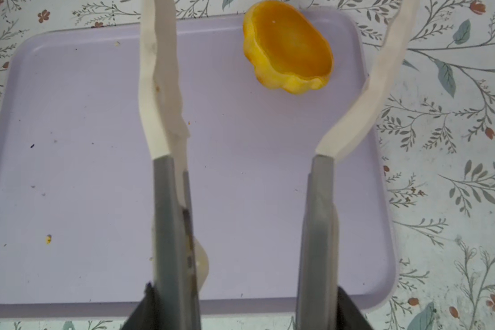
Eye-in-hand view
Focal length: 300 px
Depth-wise, along the approach, the lilac tray at (80, 149) lies in front of the fingers by 20.7 centimetres.
For alignment with the lilac tray at (80, 149), the direction of travel is left.
